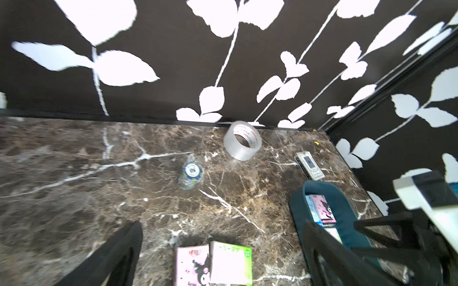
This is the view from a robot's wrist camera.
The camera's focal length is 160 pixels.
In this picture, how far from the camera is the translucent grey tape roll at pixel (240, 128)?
Somewhere near 475 millimeters.
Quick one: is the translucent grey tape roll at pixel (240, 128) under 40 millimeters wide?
no
